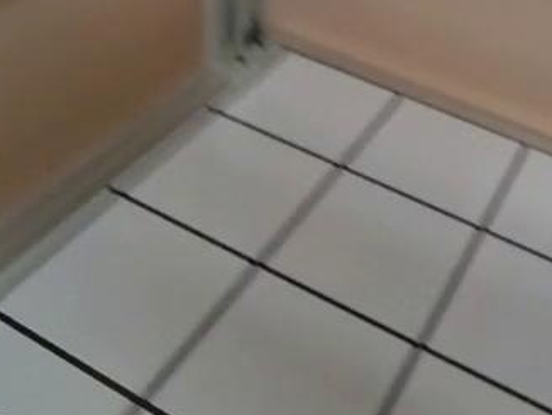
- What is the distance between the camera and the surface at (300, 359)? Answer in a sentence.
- Seen from the camera, the surface at (300, 359) lies at a depth of 33.4 cm.
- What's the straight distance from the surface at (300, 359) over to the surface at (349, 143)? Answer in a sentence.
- The distance of the surface at (300, 359) from the surface at (349, 143) is about 17.5 cm.
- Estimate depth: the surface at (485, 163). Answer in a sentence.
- The estimated depth of the surface at (485, 163) from the camera is 45.0 cm.
